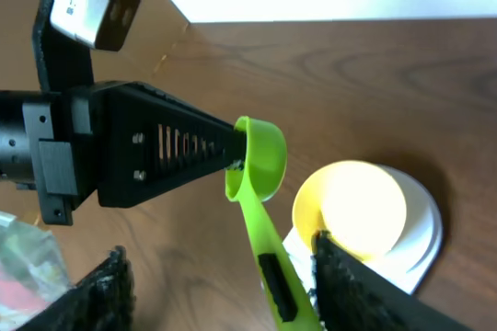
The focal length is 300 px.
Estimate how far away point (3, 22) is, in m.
0.705
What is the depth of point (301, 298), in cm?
8.9
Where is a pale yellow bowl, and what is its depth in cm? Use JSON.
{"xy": [350, 203], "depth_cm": 36.5}
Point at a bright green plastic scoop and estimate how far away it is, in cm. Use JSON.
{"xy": [264, 148], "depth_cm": 15.6}
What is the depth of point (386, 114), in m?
0.433
